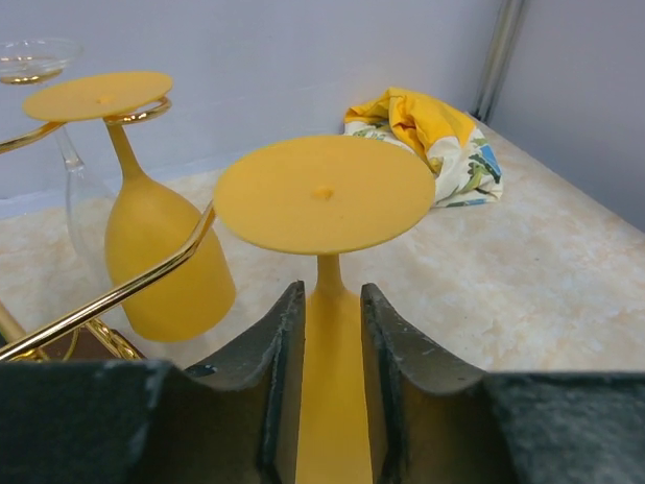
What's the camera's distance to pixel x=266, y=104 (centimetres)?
62.0 centimetres.
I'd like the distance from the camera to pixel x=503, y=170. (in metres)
0.627 metres.
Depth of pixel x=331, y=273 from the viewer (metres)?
0.144 metres.
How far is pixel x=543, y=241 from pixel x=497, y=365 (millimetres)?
208 millimetres.
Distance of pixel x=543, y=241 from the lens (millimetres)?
514 millimetres.
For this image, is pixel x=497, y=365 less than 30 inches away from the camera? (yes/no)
Yes.
